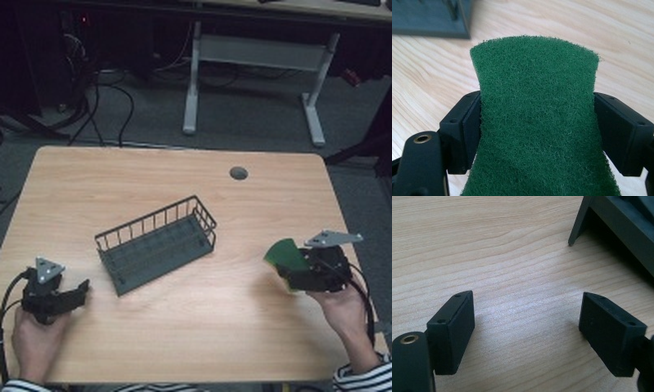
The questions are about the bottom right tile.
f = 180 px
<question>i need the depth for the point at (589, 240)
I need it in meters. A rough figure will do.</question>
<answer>0.15 m</answer>
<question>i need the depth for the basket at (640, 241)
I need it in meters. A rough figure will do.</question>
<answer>0.11 m</answer>
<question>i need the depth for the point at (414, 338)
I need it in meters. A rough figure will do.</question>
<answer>0.06 m</answer>
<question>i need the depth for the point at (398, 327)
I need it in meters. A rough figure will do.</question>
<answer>0.10 m</answer>
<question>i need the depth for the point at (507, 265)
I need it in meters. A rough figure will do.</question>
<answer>0.13 m</answer>
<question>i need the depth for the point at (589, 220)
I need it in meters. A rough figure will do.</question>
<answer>0.14 m</answer>
